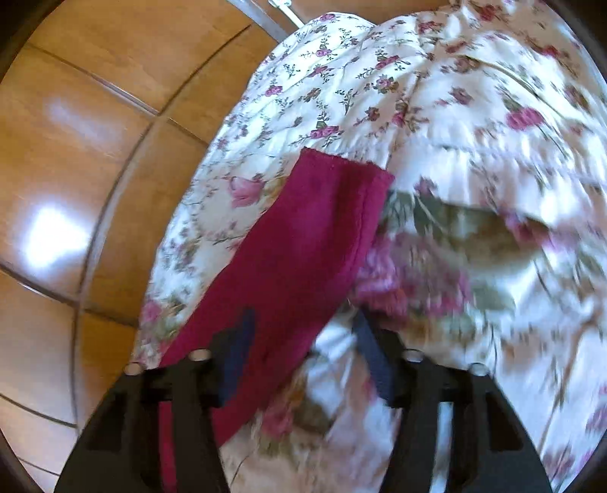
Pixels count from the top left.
Q1. Compute the depth of pixel column 106, row 207 in camera coordinates.
A: 29.5 centimetres
B: 11.3 centimetres
C: 18.3 centimetres
A1. A

Q2. Compute the depth of pixel column 139, row 113 in camera coordinates.
A: 19.1 centimetres
B: 28.4 centimetres
A2. B

Q3. Compute the depth of pixel column 261, row 158 in camera coordinates.
A: 24.0 centimetres
B: 90.7 centimetres
C: 46.7 centimetres
D: 176.1 centimetres
A3. A

Q4. Compute the depth of pixel column 136, row 238 in camera coordinates.
A: 72.0 centimetres
B: 148.2 centimetres
C: 35.0 centimetres
A4. C

Q5. Compute the depth of pixel column 249, row 62 in camera coordinates.
A: 18.3 centimetres
B: 8.6 centimetres
C: 39.2 centimetres
A5. C

Q6. Compute the depth of pixel column 198, row 188 in camera coordinates.
A: 65.0 centimetres
B: 32.8 centimetres
A6. B

Q7. the depth at pixel column 378, row 359?
A: 7.5 centimetres
B: 5.2 centimetres
C: 3.6 centimetres
A7. A

Q8. Q: distance between pixel column 249, row 62 and pixel column 378, row 359?
A: 93.9 centimetres
B: 59.4 centimetres
A8. B

